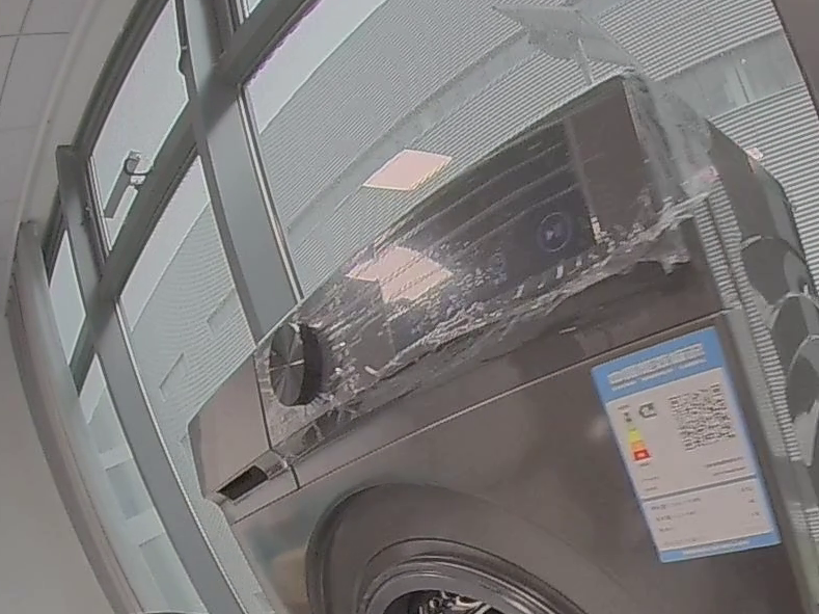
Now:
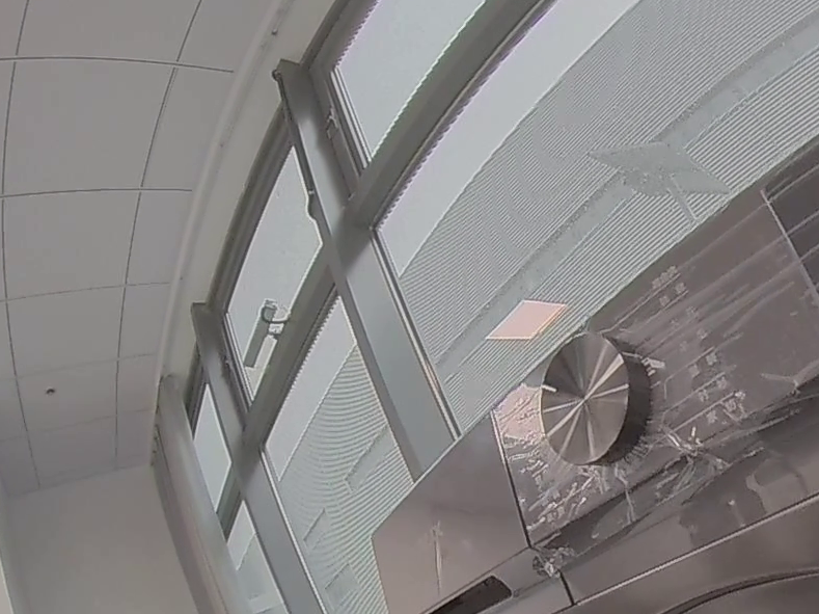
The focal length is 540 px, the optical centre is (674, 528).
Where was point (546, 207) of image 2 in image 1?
[403, 89]
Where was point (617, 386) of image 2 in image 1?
[297, 360]
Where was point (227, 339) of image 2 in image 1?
[89, 186]
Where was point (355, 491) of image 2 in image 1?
[205, 349]
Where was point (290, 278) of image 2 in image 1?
[155, 131]
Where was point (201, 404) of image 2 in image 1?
[59, 252]
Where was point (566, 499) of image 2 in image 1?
[285, 422]
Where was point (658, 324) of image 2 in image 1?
[328, 321]
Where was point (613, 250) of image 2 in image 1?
[457, 143]
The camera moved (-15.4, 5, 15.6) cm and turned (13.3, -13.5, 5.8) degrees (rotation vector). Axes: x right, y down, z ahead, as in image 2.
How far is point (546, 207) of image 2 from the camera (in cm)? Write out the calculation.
Match in image 1: (403, 89)
Lens distortion: too large to triangulate
Depth by eye ≈ 114.5 cm
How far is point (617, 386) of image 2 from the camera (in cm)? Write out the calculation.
Match in image 1: (297, 360)
Lens distortion: too large to triangulate
Depth by eye ≈ 22.7 cm
